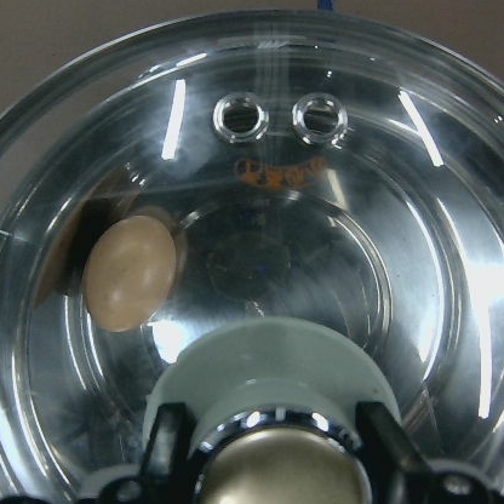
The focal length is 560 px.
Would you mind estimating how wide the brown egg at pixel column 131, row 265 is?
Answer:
43 millimetres
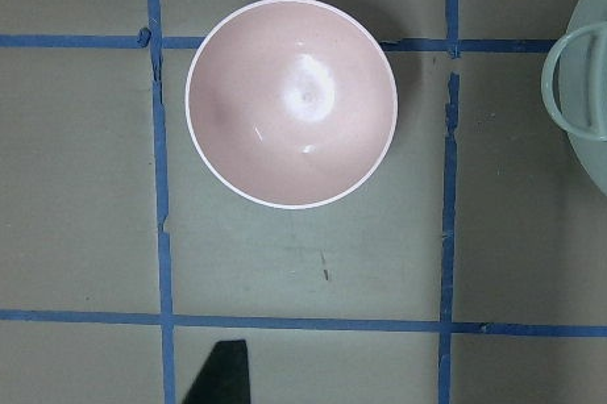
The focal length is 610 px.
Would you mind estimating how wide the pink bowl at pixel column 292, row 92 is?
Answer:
147 millimetres
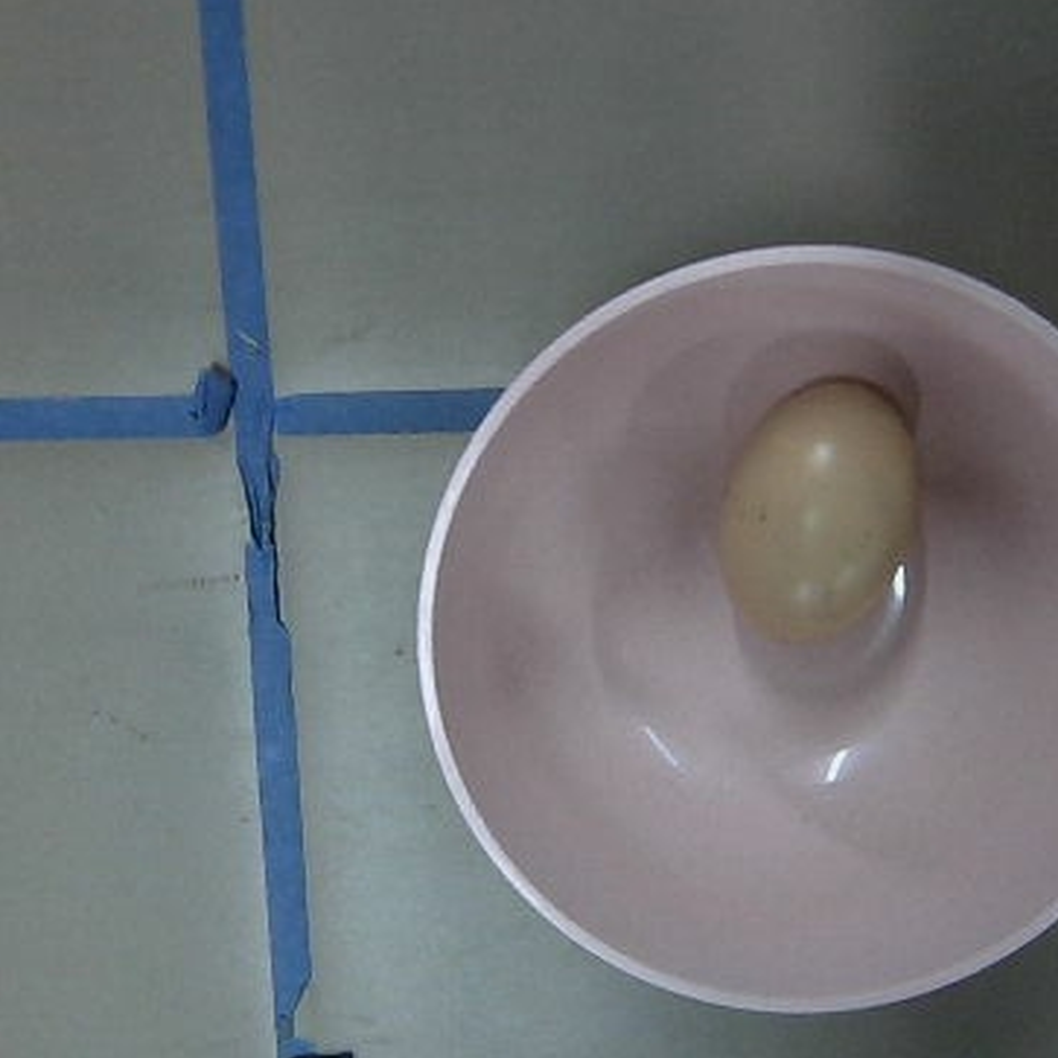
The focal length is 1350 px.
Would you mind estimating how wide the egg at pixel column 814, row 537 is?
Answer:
42 millimetres
